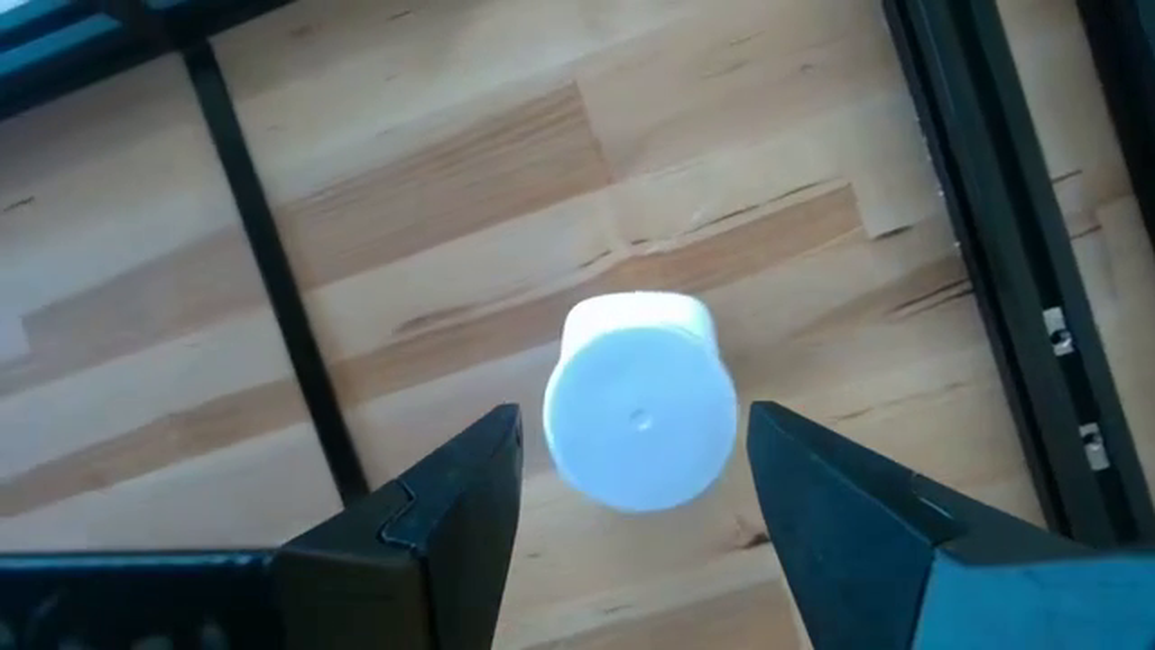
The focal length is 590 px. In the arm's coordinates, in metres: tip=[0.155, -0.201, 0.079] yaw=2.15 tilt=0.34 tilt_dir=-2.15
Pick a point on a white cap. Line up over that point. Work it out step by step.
White cap: at (639, 414)
Going straight down, the gripper lands at: (647, 413)
Gap right in the picture ≈ -0.001 m
Gap up in the picture ≈ 0.000 m
Picture right, in the arm's axes = (cos(yaw), sin(yaw)) = (cos(2.15), sin(2.15)) = (-0.547, 0.837)
Picture up, in the arm's axes = (-sin(yaw), cos(yaw)) = (-0.837, -0.547)
Move = gap right × picture right + gap up × picture up = -0.001 × (-0.547, 0.837) + 0.000 × (-0.837, -0.547) = (0.001, -0.001) m
Target = tip + move = (0.155, -0.201) + (0.001, -0.001) = (0.156, -0.202) m
Distance to move = √(0.001² + (-0.001)²) = 0.001 m
Lined up to begin with (within 0.02 m)? 0.001 < 0.02, so yes
